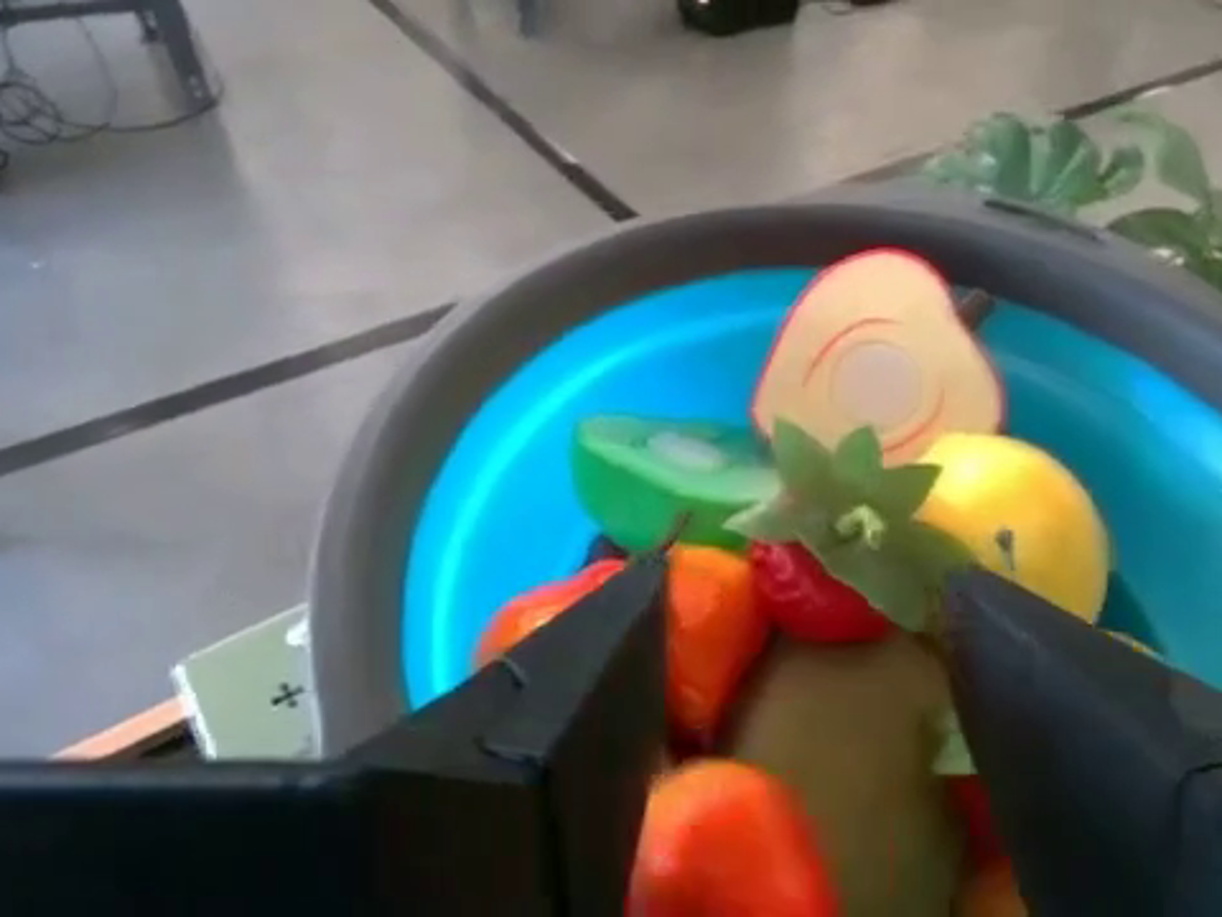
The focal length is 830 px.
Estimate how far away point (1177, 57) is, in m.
3.60
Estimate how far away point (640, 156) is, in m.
2.53
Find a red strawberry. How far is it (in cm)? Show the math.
Pixel: (800, 587)
Edge pixels: (748, 552), (853, 641)
Size in the image = √((853 - 748)² + (641 - 552)²) = 138 px
Real size ≈ 2.5 cm
Distance = focal length × real size / size in the image = 830 × 2.5 / 138 = 15.0 cm
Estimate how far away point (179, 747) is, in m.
0.32
